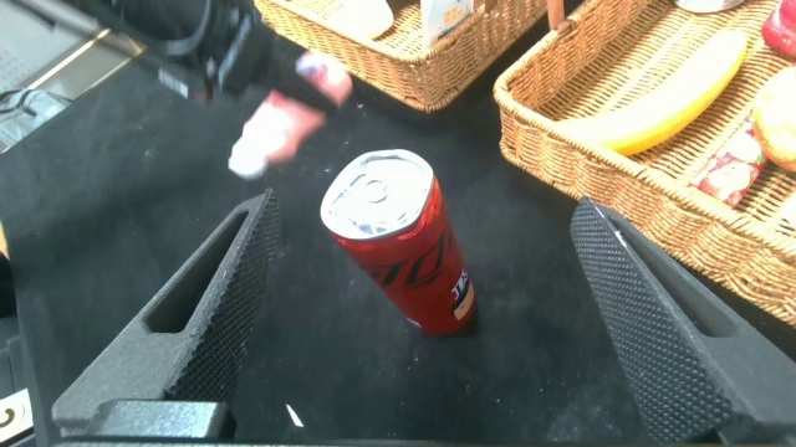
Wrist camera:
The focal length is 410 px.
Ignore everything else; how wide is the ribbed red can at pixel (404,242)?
52 millimeters

